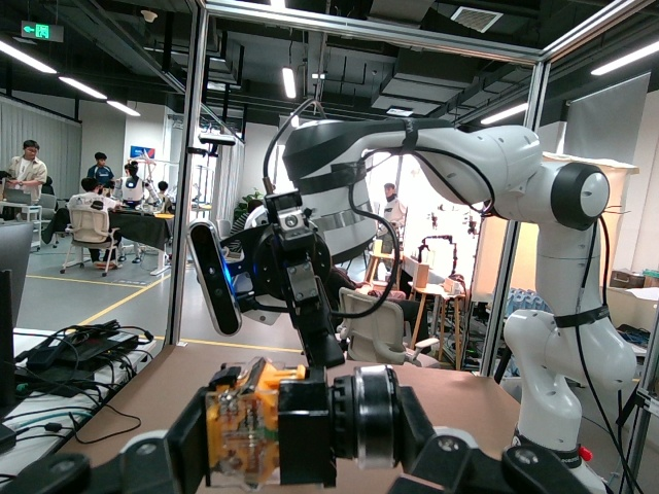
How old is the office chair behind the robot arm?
Can't tell from the photo.
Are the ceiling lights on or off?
They're on.
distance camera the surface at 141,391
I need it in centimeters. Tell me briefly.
About 109.8 cm.
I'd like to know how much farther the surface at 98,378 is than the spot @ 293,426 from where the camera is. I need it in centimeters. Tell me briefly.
98.8 cm farther.
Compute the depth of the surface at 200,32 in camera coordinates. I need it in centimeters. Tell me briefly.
Close to 128.0 cm.
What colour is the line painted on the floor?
The line on the floor is yellow.
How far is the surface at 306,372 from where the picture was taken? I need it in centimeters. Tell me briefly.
Approximately 15.0 cm.
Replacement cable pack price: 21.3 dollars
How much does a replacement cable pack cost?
21.3 dollars
